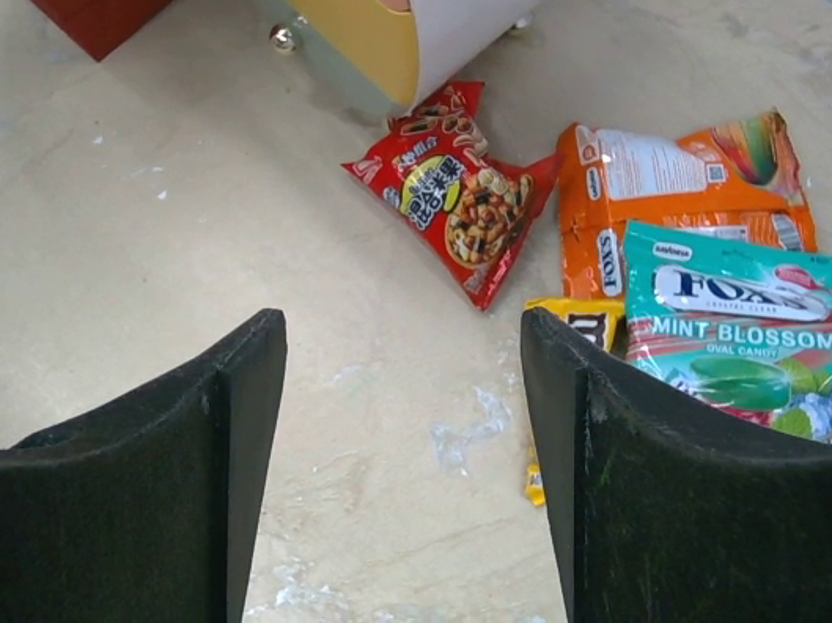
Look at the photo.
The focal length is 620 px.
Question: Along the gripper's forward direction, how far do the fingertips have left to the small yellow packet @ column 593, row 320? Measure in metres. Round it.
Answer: Around 0.13m to go.

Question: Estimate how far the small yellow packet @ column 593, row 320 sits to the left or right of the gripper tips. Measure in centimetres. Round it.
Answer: Approximately 12cm right.

